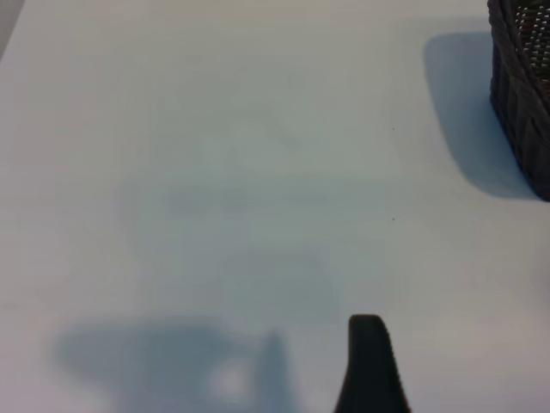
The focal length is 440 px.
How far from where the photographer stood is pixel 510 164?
44.0 centimetres

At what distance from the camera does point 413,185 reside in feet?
1.384

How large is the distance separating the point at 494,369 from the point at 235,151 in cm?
28.7

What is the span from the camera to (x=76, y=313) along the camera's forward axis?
0.341 m

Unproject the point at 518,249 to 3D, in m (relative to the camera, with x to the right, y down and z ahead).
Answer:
(0.203, 0.046, 0.381)

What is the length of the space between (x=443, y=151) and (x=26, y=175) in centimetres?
40.4

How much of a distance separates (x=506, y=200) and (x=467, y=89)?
0.154 m

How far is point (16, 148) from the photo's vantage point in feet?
1.448

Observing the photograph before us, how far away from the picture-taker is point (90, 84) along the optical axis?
1.629 ft

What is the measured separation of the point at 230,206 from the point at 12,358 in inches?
7.85

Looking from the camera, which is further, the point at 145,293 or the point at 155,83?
the point at 155,83

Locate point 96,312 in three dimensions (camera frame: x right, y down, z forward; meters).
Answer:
(-0.140, 0.090, 0.341)

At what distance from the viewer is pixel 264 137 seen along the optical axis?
1.498 feet

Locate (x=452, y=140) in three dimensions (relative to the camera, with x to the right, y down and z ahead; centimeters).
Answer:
(17.7, -5.6, 45.8)

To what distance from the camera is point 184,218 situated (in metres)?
0.395

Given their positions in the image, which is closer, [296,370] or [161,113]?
[296,370]

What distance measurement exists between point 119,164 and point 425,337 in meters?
0.312

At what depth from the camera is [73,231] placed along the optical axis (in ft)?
1.264

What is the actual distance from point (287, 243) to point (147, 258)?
0.386 ft

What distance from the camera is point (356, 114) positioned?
0.478 m
